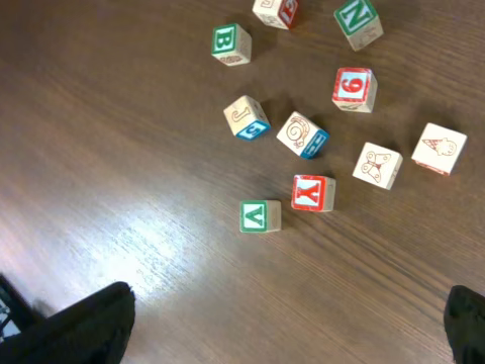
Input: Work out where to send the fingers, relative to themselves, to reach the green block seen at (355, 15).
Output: Your fingertips get to the green block seen at (355, 15) if you move the hand 2.2 inches right, 3.3 inches up and 9.7 inches forward.
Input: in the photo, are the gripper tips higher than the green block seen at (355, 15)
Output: No.
